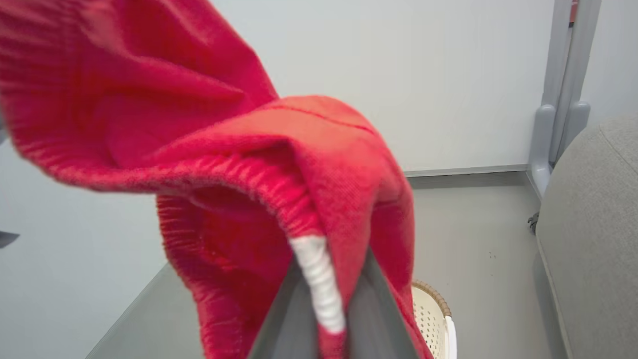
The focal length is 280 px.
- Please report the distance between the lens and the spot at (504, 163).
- 72.1 centimetres
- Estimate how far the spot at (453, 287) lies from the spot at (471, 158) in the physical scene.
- 35.6 centimetres
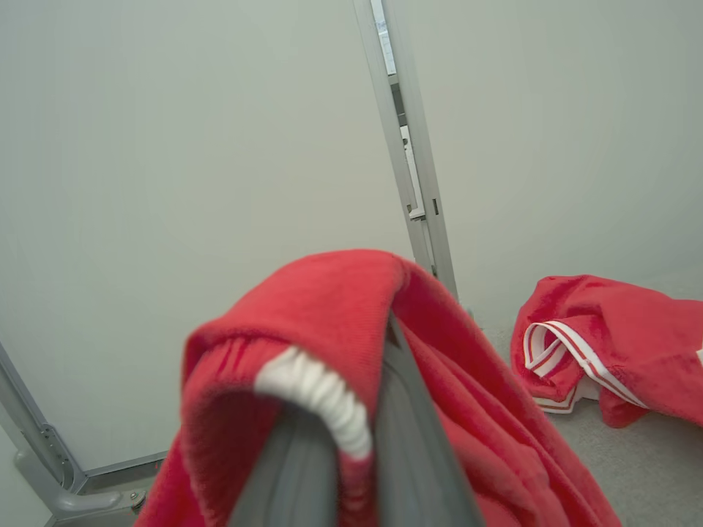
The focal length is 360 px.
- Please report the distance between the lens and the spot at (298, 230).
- 75.1 centimetres
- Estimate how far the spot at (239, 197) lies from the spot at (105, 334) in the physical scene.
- 43.7 centimetres
